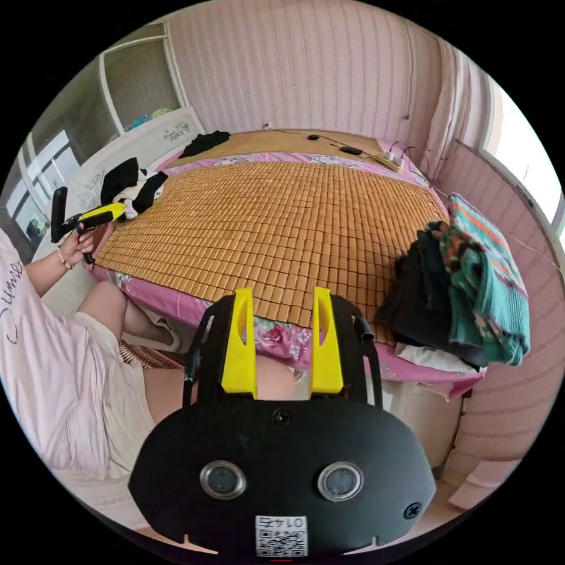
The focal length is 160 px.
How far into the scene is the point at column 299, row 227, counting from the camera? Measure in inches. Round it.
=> approximately 18 inches
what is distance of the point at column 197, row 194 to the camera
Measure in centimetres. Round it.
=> approximately 63 centimetres
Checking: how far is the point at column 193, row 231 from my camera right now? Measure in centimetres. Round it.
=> approximately 50 centimetres
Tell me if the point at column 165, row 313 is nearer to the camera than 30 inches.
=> yes
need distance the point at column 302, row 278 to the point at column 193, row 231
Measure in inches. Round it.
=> approximately 16 inches
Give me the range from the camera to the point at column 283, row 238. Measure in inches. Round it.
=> approximately 18 inches
